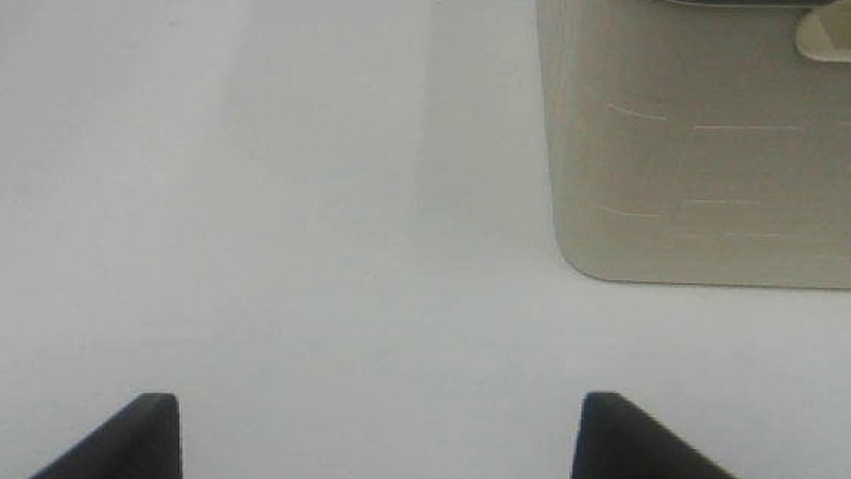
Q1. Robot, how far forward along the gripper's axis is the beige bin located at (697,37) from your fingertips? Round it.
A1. 8 inches.

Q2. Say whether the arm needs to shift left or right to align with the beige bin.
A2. Right.

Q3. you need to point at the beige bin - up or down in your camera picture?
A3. Up.

